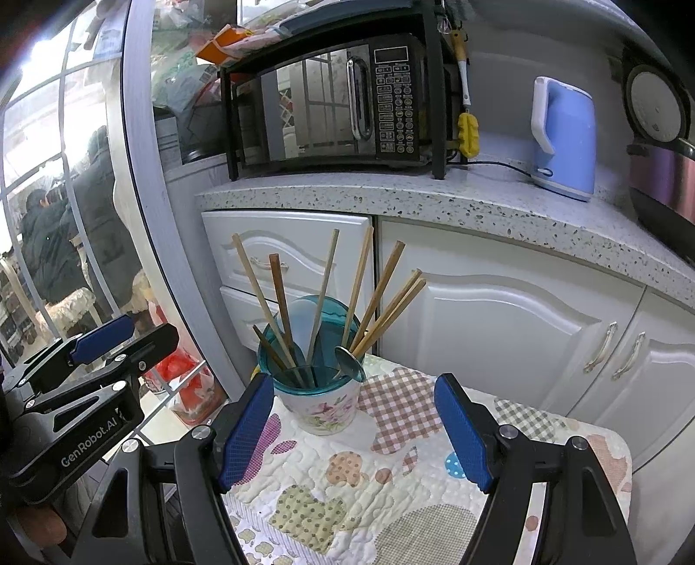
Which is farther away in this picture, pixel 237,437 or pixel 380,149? pixel 380,149
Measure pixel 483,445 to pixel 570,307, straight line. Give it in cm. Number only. 36.1
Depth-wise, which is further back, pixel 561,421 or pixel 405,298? pixel 561,421
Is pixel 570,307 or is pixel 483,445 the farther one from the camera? pixel 570,307
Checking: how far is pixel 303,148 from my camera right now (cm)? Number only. 46.4
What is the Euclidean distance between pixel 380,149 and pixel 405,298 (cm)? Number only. 31.8
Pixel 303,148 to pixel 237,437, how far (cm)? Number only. 53.4
